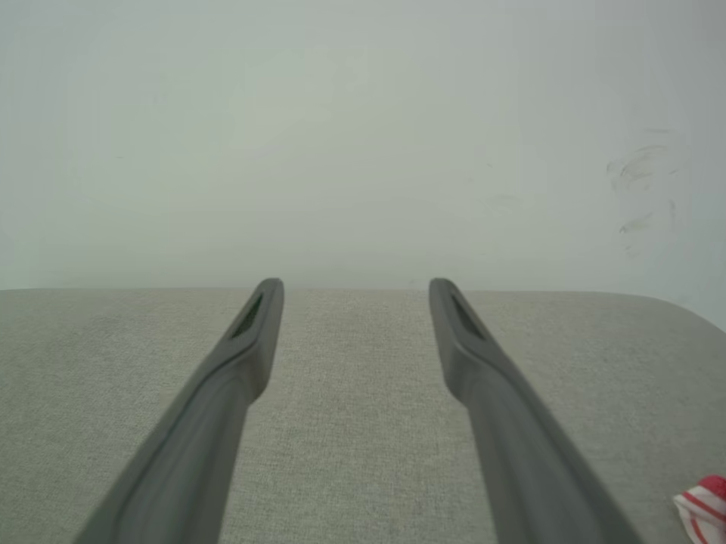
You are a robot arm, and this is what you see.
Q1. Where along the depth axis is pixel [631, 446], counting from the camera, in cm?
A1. about 25.8 centimeters

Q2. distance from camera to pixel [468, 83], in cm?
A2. about 52.4 centimeters

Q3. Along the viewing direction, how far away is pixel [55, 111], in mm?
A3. about 596 millimeters

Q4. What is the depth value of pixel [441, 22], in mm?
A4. about 494 millimeters

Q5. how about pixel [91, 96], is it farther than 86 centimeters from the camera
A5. no

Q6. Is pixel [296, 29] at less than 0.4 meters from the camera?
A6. no

